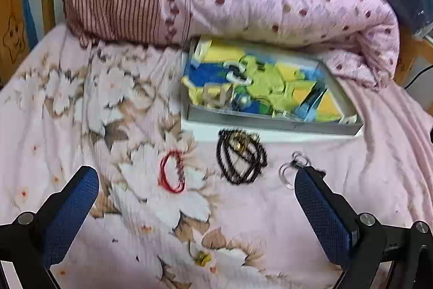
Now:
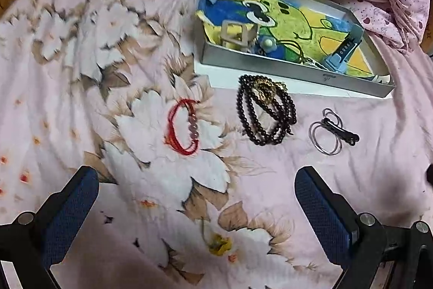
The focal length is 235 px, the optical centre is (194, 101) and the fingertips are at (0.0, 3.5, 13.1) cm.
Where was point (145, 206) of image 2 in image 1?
[143, 230]
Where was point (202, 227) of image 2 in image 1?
[189, 246]
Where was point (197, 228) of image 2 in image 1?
[185, 247]
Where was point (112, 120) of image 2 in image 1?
[116, 166]
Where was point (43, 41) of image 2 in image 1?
[54, 98]
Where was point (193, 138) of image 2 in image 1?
[180, 181]
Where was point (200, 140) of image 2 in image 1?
[186, 182]
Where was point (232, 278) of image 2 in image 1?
[214, 286]
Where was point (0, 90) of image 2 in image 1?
[18, 137]
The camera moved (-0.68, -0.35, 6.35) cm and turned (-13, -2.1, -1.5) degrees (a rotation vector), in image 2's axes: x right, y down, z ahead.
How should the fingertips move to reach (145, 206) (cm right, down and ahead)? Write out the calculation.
Same point in image 1: (143, 230)
Lens distortion: too large to triangulate
Depth ~ 17.0 cm
Right of the camera ~ -3.9 cm
Down from the camera ~ 8.3 cm
Offset = (right, down, depth) - fingertips = (-3.9, 8.3, 17.0) - (0.0, 3.5, 13.1) = (-3.9, 4.8, 3.9) cm
Is that point where the fingertips would close? no
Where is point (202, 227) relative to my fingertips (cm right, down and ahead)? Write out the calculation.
Same point in image 1: (189, 246)
Lens distortion: too large to triangulate
Depth ~ 16.8 cm
Right of the camera ~ 0.6 cm
Down from the camera ~ 10.0 cm
Offset = (right, down, depth) - fingertips = (0.6, 10.0, 16.8) - (0.0, 3.5, 13.1) = (0.6, 6.5, 3.7) cm
Is that point where the fingertips would close? no
